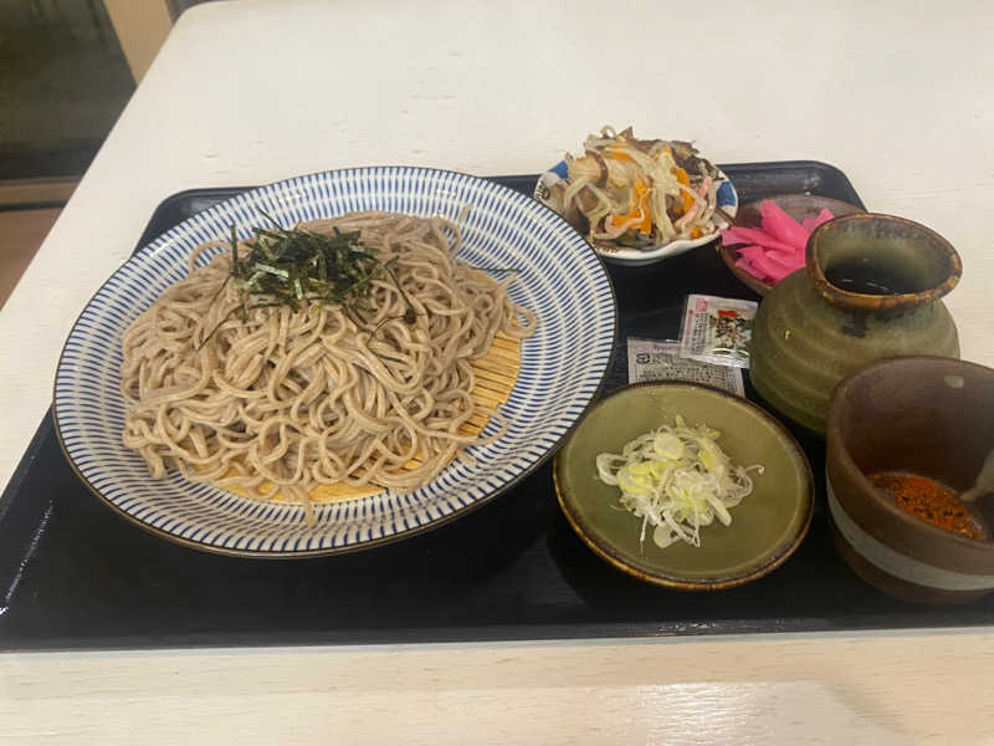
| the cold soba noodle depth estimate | 0.35 m |
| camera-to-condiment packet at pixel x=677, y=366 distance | 0.38 m |
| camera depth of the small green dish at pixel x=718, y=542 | 0.31 m |
